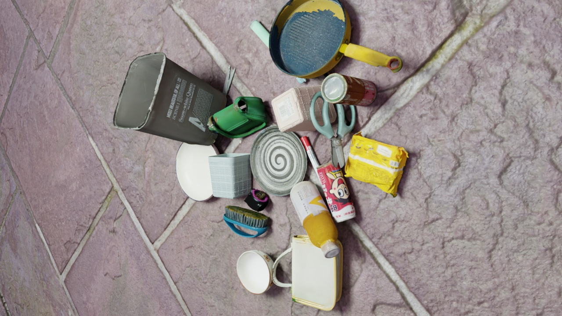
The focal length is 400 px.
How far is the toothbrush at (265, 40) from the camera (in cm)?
99.4
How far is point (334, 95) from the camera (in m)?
0.910
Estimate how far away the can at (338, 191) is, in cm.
91.1
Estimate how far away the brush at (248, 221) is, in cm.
108.3
